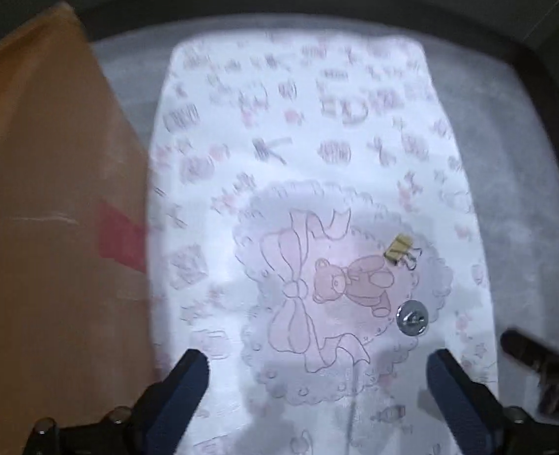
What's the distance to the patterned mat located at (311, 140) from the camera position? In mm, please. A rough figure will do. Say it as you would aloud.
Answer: Three hundred forty-four millimetres
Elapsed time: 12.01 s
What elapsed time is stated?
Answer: 12.01 s
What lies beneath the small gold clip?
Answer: A white patterned mat.
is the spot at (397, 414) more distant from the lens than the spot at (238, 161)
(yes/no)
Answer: No
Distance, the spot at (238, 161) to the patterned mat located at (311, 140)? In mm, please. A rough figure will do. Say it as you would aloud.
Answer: Eighty-eight millimetres
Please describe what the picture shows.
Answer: A white mat printed with a teddy bear, a ribbon and small drawings lies on a grey surface, holding a gold clip and a small round metallic object, with a brown box-like object to the left and dark gripper fingers at the lower edge.
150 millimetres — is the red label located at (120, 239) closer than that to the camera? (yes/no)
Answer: No
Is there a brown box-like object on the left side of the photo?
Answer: Yes, there is.
